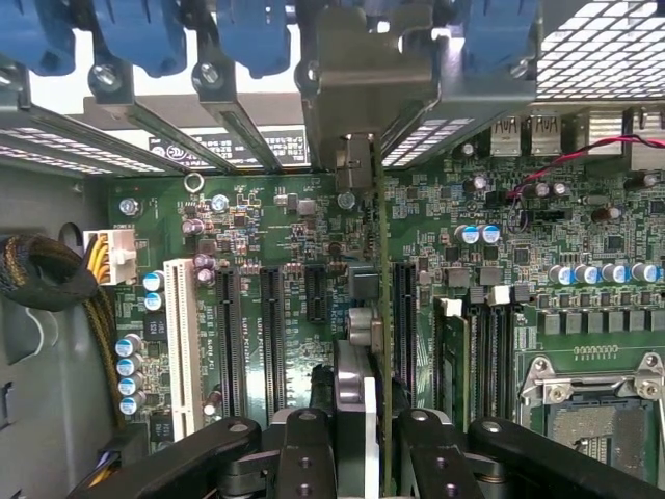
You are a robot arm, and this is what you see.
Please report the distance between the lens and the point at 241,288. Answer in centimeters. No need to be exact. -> 19cm.
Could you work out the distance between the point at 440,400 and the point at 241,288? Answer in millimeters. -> About 108mm apart.
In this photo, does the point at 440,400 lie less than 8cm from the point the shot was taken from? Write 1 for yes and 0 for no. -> 0
